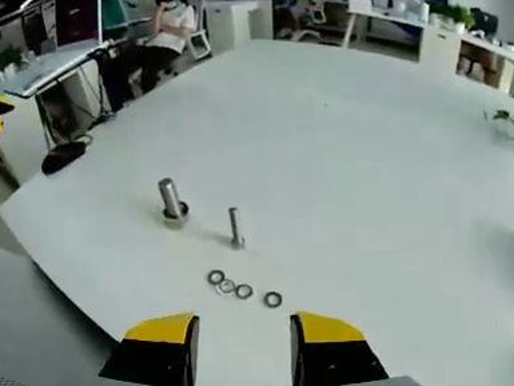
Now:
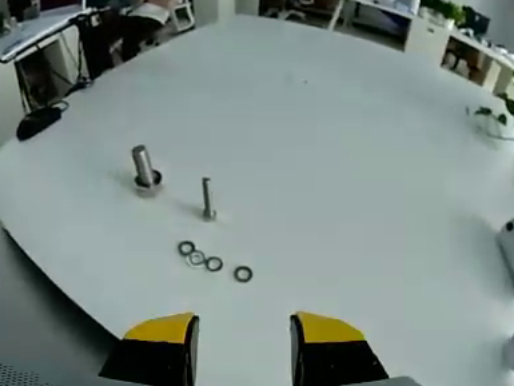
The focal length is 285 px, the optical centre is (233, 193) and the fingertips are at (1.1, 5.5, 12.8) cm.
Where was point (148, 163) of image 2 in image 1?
[175, 195]
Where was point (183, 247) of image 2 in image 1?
[213, 276]
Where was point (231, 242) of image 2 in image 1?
[261, 269]
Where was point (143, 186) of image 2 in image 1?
[171, 218]
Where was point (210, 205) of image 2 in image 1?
[238, 233]
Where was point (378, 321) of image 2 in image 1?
[401, 338]
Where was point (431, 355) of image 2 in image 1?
[454, 368]
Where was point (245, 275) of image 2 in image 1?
[275, 300]
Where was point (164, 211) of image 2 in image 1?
[192, 242]
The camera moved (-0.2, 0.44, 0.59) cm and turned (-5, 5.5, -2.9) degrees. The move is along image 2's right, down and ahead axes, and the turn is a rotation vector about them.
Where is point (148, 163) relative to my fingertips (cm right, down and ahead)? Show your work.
Match in image 1: (175, 195)
Lens distortion: small
Corrected for the turn = (175, 195) rotated by (5, -5.5, 2.9) degrees = (146, 166)
Shift in y = 166 − 163 = 3 px, too small to triangulate
Depth by eye ≈ 32.7 cm
Right of the camera ≈ -10.0 cm
Down from the camera ≈ -3.5 cm
Offset = (right, down, depth) − fingertips = (-10.0, -3.5, 32.7) − (1.1, 5.5, 12.8) = (-11.1, -9.0, 19.9) cm
Would the fingertips close on that exact spot? no
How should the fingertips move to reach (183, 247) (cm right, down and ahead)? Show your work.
Match in image 1: (213, 276)
Lens distortion: small
Corrected for the turn = (213, 276) rotated by (5, -5.5, 2.9) degrees = (182, 249)
Shift in y = 249 − 247 = 2 px, too small to triangulate
Depth by eye ≈ 30.2 cm
Right of the camera ≈ -5.4 cm
Down from the camera ≈ 5.9 cm
Offset = (right, down, depth) − fingertips = (-5.4, 5.9, 30.2) − (1.1, 5.5, 12.8) = (-6.5, 0.4, 17.4) cm
Would the fingertips close on that exact spot? no
